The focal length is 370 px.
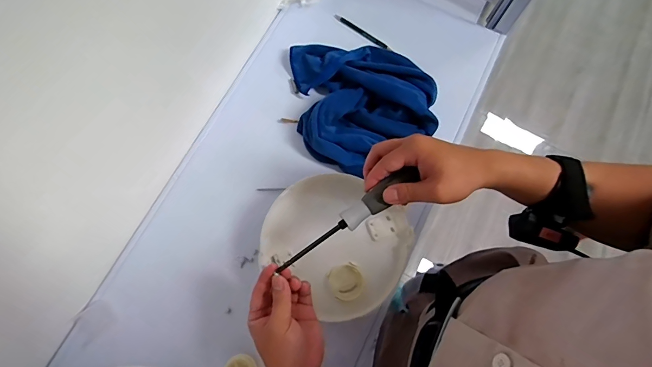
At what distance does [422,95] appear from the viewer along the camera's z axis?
60.2cm

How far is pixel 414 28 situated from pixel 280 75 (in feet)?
1.04

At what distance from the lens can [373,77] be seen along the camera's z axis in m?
0.61

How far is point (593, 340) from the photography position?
243mm

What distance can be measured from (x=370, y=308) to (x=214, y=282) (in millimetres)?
234

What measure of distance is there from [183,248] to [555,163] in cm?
50.7

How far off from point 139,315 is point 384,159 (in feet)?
1.33

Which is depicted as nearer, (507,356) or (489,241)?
(507,356)

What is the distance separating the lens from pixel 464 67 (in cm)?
79.5

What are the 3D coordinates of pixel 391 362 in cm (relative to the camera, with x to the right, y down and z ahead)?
(9.9, 27.3, 56.6)

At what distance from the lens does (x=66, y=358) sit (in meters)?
0.51

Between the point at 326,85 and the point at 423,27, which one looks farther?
the point at 423,27

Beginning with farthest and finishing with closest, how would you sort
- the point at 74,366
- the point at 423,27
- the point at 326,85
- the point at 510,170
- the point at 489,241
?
the point at 489,241, the point at 423,27, the point at 326,85, the point at 74,366, the point at 510,170

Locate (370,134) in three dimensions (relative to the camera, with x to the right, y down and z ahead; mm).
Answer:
(74, -81, 614)

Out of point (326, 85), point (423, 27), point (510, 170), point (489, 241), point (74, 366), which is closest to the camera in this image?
point (510, 170)

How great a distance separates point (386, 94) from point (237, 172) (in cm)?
27.3

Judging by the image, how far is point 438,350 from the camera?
14.14 inches

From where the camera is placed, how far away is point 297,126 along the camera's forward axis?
0.63 meters

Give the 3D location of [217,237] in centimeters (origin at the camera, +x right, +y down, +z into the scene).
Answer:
(-16.8, 8.4, 57.6)

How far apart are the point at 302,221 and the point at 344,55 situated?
0.31m

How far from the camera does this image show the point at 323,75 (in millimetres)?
643

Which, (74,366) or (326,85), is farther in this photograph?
(326,85)

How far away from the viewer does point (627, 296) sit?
24.2 centimetres
